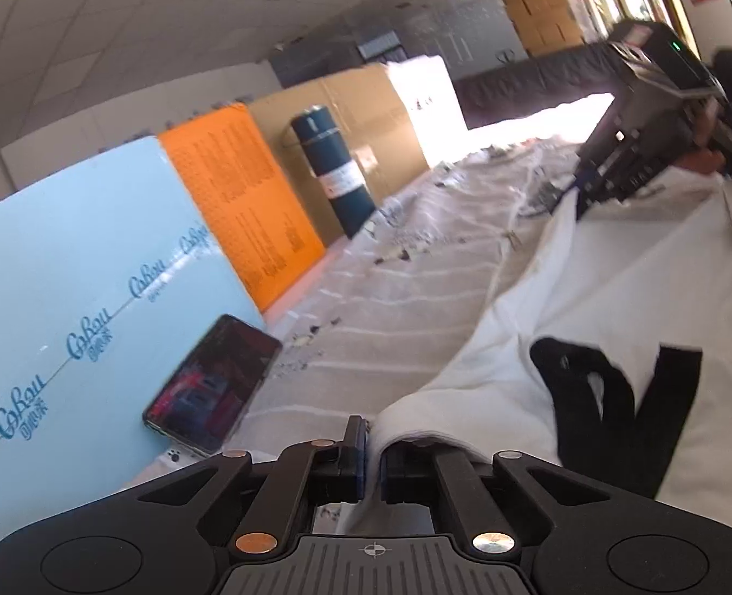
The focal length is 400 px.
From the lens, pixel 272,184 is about 58 cm away.
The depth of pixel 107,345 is 28 cm.
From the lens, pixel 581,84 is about 150 cm away.
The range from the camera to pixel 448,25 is 464 cm.
